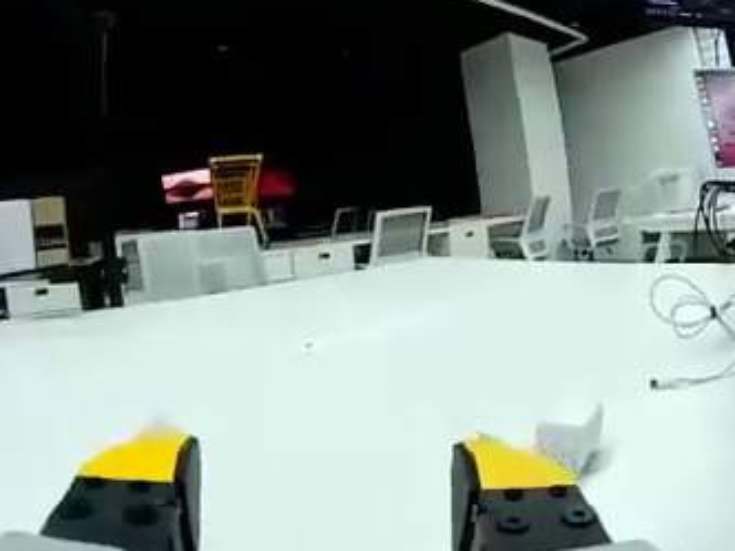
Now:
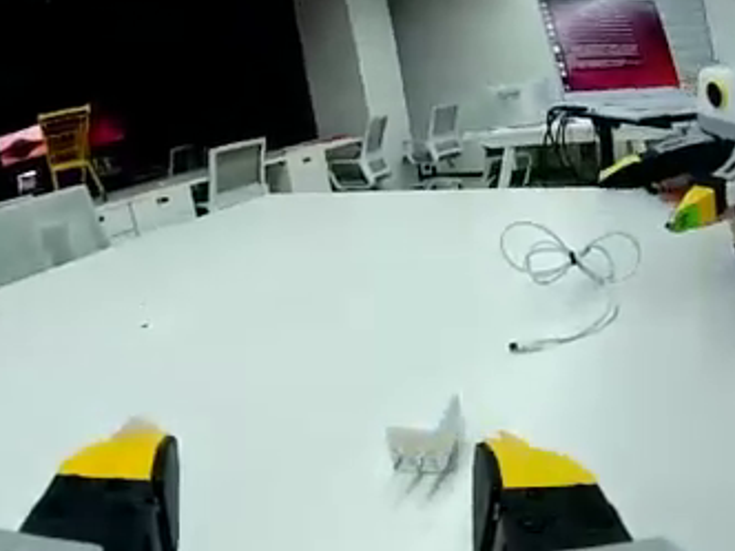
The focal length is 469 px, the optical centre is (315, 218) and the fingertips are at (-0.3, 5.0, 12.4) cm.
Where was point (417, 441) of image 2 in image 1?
[559, 438]
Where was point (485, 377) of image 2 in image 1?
[623, 405]
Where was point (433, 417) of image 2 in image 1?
[576, 418]
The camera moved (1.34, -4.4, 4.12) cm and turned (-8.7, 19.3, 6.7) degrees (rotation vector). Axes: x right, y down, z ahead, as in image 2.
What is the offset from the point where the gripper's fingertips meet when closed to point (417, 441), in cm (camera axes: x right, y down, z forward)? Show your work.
Match in image 1: (559, 438)
Lens distortion: too large to triangulate
Depth by eye: about 23.0 cm
Right of the camera: about 5.6 cm
Down from the camera: about 12.1 cm
From the fingertips = (right, down, depth) - fingertips = (5.6, 12.1, 23.0) - (-0.3, 5.0, 12.4) = (5.9, 7.1, 10.6) cm
Would the fingertips close on that exact spot? no
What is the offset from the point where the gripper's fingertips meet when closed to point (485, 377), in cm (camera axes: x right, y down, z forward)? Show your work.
Match in image 1: (623, 405)
Lens distortion: too large to triangulate
Depth by eye: about 31.7 cm
Right of the camera: about 12.7 cm
Down from the camera: about 11.8 cm
From the fingertips = (right, down, depth) - fingertips = (12.7, 11.8, 31.7) - (-0.3, 5.0, 12.4) = (13.0, 6.8, 19.3) cm
Would the fingertips close on that exact spot? no
